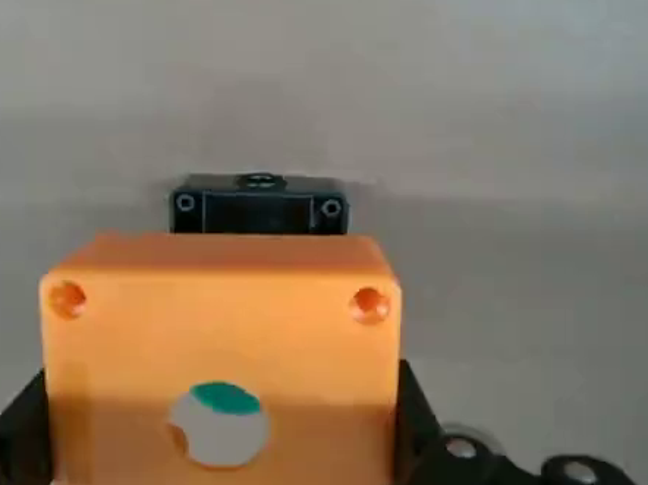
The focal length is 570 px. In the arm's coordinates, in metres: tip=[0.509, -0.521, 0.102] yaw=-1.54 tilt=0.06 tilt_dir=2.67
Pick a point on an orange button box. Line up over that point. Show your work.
Orange button box: pixel (219, 380)
Going straight down, the gripper lands at: (231, 372)
Gap right in the image ≈ 0.001 m
Gap up in the image ≈ 0.016 m
Image right, in the arm's axes = (cos(yaw), sin(yaw)) = (cos(-1.54), sin(-1.54)) = (0.031, -1.000)
Image up, in the arm's axes = (-sin(yaw), cos(yaw)) = (1.000, 0.031)
Move = gap right · image right + gap up · image up = 0.001 · (0.031, -1.000) + 0.016 · (1.000, 0.031) = (0.016, -0.001) m
Target = tip + move = (0.509, -0.521) + (0.016, -0.001) = (0.525, -0.522) m
Length of the move = √(0.016² + (-0.001)²) = 0.016 m
Lined up before moving (within 0.02 m)? 0.016 < 0.02, so yes
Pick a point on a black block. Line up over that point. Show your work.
Black block: pixel (258, 205)
Going straight down, the gripper lands at: (231, 372)
Gap right in the image ≈ 0.004 m
Gap up in the image ≈ 0.031 m
Image right, in the arm's axes = (cos(yaw), sin(yaw)) = (cos(-1.54), sin(-1.54)) = (0.031, -1.000)
Image up, in the arm's axes = (-sin(yaw), cos(yaw)) = (1.000, 0.031)
Move = gap right · image right + gap up · image up = 0.004 · (0.031, -1.000) + 0.031 · (1.000, 0.031) = (0.031, -0.003) m
Target = tip + move = (0.509, -0.521) + (0.031, -0.003) = (0.540, -0.524) m
Length of the move = √(0.031² + (-0.003)²) = 0.031 m
Lined up before moving (within 0.02 m)? 0.031 ≥ 0.02, so no
